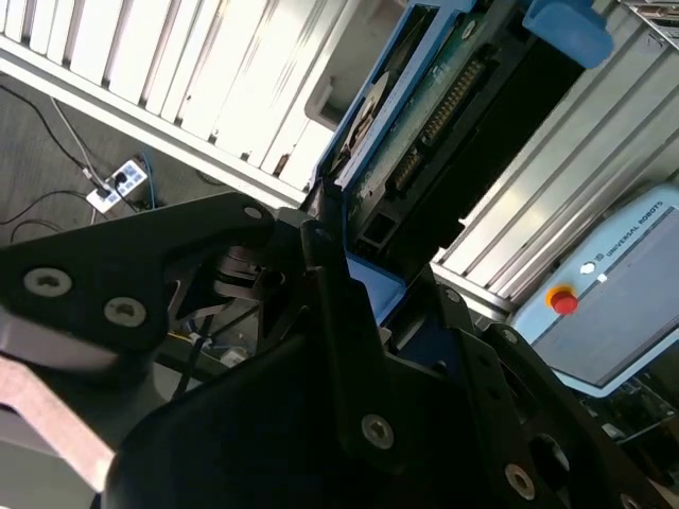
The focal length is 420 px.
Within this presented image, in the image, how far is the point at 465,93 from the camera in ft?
0.357

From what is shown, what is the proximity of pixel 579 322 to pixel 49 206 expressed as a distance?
63.39 inches

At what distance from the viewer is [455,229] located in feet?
0.409

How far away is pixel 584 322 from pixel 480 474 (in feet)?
1.917

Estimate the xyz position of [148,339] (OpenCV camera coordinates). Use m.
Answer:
(-0.030, 0.014, 0.066)

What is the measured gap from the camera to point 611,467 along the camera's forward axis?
0.085 metres

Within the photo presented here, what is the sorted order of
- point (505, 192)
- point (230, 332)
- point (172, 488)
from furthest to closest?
point (230, 332), point (505, 192), point (172, 488)

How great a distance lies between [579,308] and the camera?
548 mm

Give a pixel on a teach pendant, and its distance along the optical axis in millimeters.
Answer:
(605,308), 549 millimeters

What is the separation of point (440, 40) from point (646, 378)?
2.151m

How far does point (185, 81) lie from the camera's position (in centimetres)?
43.7

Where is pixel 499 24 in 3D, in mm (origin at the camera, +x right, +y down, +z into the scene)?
(39, -55, 101)

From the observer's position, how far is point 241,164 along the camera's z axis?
484 millimetres

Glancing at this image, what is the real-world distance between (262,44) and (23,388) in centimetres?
42.2

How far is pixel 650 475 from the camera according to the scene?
73.81 inches

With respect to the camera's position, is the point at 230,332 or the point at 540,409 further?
the point at 230,332

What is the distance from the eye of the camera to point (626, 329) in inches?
22.41
